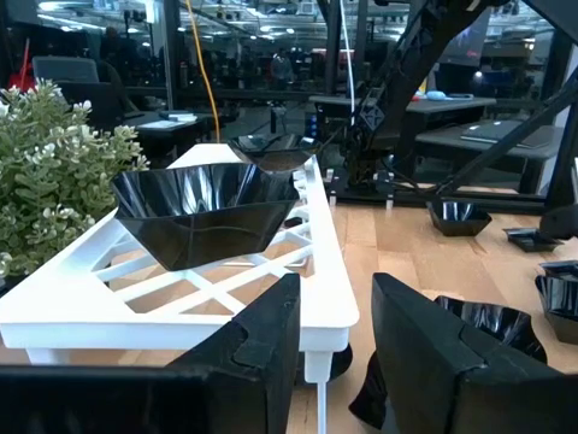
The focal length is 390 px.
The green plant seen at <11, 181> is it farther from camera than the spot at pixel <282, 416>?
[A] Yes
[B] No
A
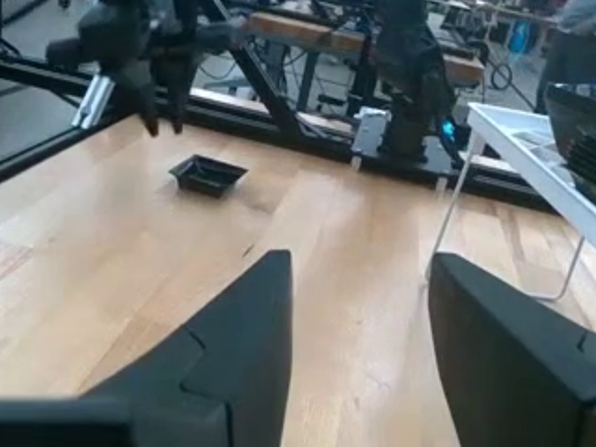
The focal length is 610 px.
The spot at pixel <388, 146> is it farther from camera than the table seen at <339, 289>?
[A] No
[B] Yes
B
